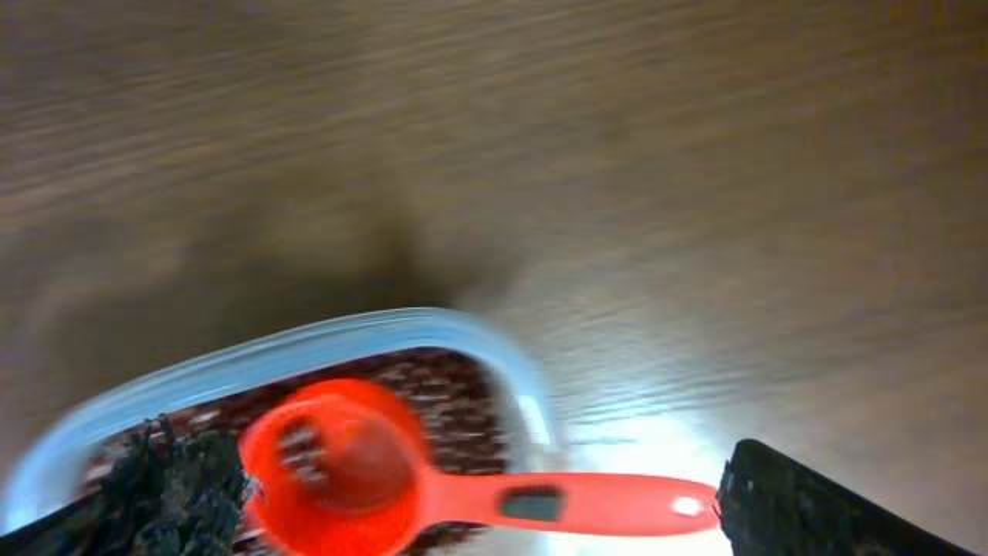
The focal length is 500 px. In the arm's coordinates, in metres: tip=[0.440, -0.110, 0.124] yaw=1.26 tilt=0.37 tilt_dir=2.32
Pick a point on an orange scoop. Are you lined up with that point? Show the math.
Orange scoop: at (389, 494)
Spot straight below the gripper: (444, 345)
Offset right in the picture ≈ -0.020 m
Offset up in the picture ≈ -0.044 m
Picture right, in the arm's axes = (cos(yaw), sin(yaw)) = (cos(1.26), sin(1.26)) = (0.306, 0.952)
Picture up, in the arm's axes = (-sin(yaw), cos(yaw)) = (-0.952, 0.306)
Move = offset right × picture right + offset up × picture up = -0.020 × (0.306, 0.952) + (-0.044) × (-0.952, 0.306) = (0.036, -0.033) m
Target = tip + move = (0.440, -0.110) + (0.036, -0.033) = (0.476, -0.143) m
Distance to move = √(0.036² + (-0.033)²) = 0.049 m
Lined up (within 0.02 m)? 0.049 ≥ 0.02, so no
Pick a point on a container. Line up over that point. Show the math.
Container: at (324, 345)
Spot straight below the gripper: (444, 345)
Offset right in the picture ≈ -0.038 m
Offset up in the picture ≈ 0.010 m
Picture right, in the arm's axes = (cos(yaw), sin(yaw)) = (cos(1.26), sin(1.26)) = (0.306, 0.952)
Picture up, in the arm's axes = (-sin(yaw), cos(yaw)) = (-0.952, 0.306)
Move = offset right × picture right + offset up × picture up = -0.038 × (0.306, 0.952) + 0.010 × (-0.952, 0.306) = (-0.021, -0.033) m
Target = tip + move = (0.440, -0.110) + (-0.021, -0.033) = (0.419, -0.143) m
Distance to move = √((-0.021)² + (-0.033)²) = 0.039 m
Lined up before the move (within 0.02 m)? 0.039 ≥ 0.02, so no
